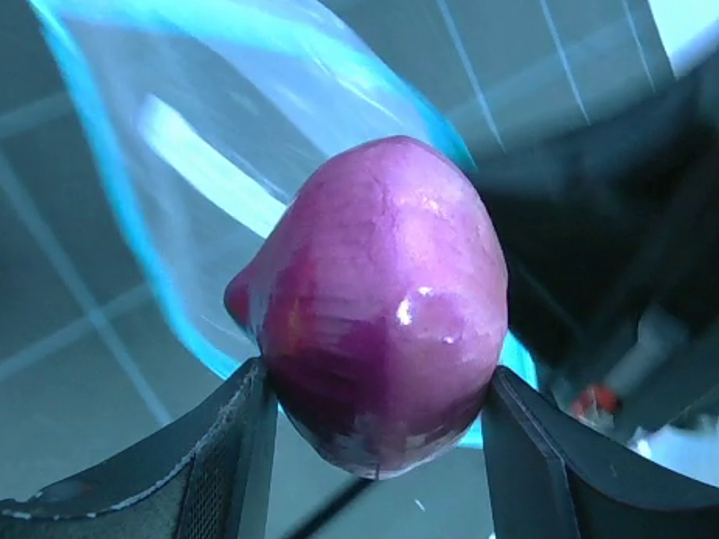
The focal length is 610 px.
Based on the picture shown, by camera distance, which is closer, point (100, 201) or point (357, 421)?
point (357, 421)

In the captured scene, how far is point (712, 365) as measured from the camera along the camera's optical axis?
123mm

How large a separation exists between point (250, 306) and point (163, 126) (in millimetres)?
233

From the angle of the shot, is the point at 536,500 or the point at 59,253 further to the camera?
the point at 59,253

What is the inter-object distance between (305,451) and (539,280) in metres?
0.081

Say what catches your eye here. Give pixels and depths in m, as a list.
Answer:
- glossy pink-purple toy fruit (378, 300): 0.108 m

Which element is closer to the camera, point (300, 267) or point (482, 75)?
point (300, 267)

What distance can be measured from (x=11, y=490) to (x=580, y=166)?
12.2 centimetres

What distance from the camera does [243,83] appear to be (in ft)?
1.171

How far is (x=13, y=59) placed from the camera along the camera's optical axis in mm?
329

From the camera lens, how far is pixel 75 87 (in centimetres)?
34.2

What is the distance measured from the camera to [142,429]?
0.351 meters

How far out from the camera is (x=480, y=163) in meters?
0.163

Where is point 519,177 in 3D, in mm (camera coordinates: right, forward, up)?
(38, 145, 22)

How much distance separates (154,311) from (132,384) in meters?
0.043

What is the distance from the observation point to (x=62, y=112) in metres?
0.338

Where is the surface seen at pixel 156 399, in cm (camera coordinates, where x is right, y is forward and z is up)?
(-11.7, 35.6, -7.6)

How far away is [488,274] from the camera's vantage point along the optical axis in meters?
0.118
